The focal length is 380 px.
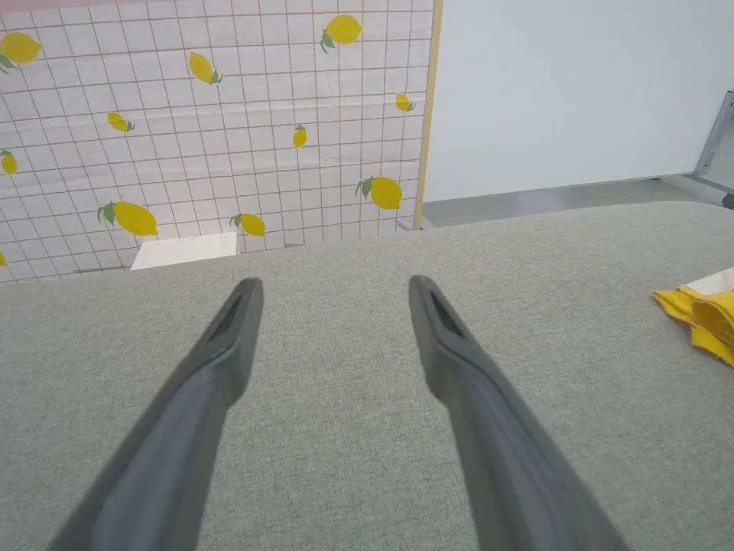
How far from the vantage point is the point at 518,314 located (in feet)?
1.01

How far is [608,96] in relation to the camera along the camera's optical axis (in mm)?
1165

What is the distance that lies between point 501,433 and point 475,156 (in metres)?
1.18

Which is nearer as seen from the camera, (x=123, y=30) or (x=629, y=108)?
(x=123, y=30)

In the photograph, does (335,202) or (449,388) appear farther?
(335,202)

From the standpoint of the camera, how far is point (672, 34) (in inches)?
43.75

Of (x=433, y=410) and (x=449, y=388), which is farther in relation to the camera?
(x=433, y=410)

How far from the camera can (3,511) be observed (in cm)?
16.5

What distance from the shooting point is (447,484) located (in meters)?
0.20

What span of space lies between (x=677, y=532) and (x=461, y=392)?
7.45 inches

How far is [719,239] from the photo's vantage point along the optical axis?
0.44 m

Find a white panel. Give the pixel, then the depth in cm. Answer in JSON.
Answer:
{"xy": [585, 91], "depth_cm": 113.2}

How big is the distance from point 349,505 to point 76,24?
0.82 m

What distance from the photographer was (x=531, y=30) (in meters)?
0.98

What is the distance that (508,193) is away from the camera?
4.129 feet

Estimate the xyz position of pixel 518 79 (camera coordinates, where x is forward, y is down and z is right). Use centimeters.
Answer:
(104.6, -54.2, 41.7)

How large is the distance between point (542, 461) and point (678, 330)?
31.0 centimetres

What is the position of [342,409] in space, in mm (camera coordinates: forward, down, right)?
(225, 80, -15)

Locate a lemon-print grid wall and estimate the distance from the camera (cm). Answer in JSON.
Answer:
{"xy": [141, 130], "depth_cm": 68.2}
